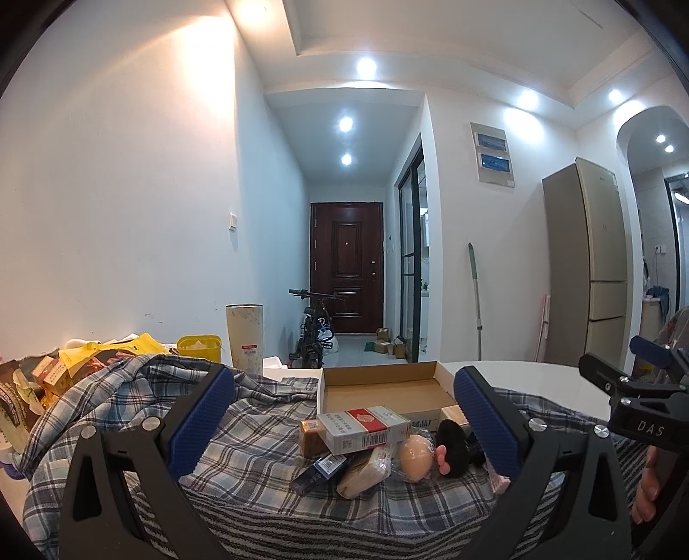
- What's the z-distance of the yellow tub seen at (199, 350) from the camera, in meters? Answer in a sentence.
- From where the picture was taken, the yellow tub seen at (199, 350) is about 0.462m away.
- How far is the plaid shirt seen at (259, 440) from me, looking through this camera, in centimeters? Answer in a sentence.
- The distance from the camera to the plaid shirt seen at (259, 440) is 31.3cm.
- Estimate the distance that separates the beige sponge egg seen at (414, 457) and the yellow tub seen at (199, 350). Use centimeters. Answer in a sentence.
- The real-world distance between the beige sponge egg seen at (414, 457) and the yellow tub seen at (199, 350) is approximately 43.3cm.
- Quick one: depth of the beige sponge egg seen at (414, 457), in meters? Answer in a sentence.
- The camera sees the beige sponge egg seen at (414, 457) at a depth of 0.231m.
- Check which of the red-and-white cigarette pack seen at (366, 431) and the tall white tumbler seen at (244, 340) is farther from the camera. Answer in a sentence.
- Of the red-and-white cigarette pack seen at (366, 431) and the tall white tumbler seen at (244, 340), the one farther from the camera is the tall white tumbler.
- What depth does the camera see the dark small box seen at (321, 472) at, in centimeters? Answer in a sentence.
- The dark small box seen at (321, 472) appears at a camera distance of 19.2cm.
